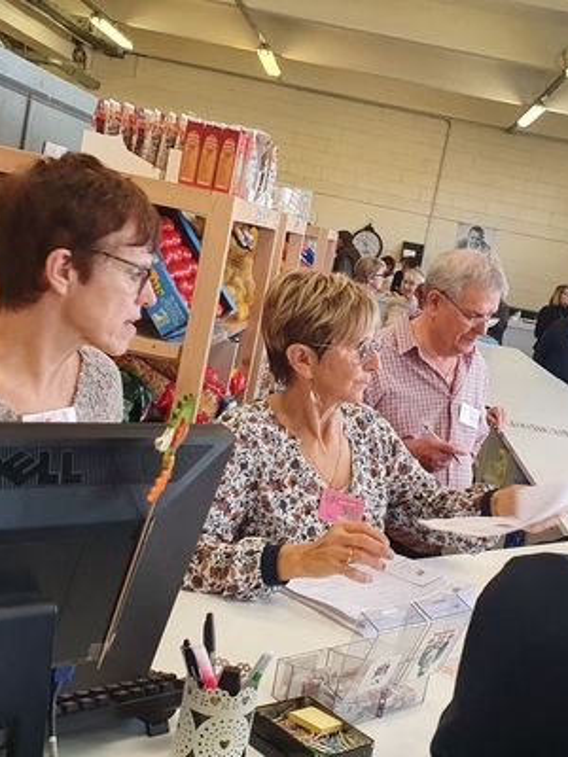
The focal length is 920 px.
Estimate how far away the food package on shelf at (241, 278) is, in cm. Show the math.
Opposite edges: (248, 225), (233, 319)
Actual span across the view ≈ 35.8 cm
Span in pixels = √((248 - 233)² + (319 - 225)²) = 95 px
Depth = focal length × actual span / span in pixels = 920 × 35.8 / 95 = 346.7 cm
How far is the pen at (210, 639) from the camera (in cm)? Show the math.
Opposite edges: (210, 612), (212, 661)
Actual span across the view ≈ 6.6 cm
Span in pixels = √((212 - 210)² + (661 - 612)²) = 49 px
Depth = focal length × actual span / span in pixels = 920 × 6.6 / 49 = 123.9 cm
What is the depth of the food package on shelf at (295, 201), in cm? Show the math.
Opposite edges: (273, 204), (312, 204)
Actual span across the view ≈ 18.7 cm
Span in pixels = 312 - 273 = 39 px
Depth = focal length × actual span / span in pixels = 920 × 18.7 / 39 = 441.1 cm
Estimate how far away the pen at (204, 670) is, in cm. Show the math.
Opposite edges: (197, 644), (212, 690)
Actual span across the view ≈ 6.1 cm
Span in pixels = √((212 - 197)² + (690 - 644)²) = 48 px
Depth = focal length × actual span / span in pixels = 920 × 6.1 / 48 = 116.9 cm
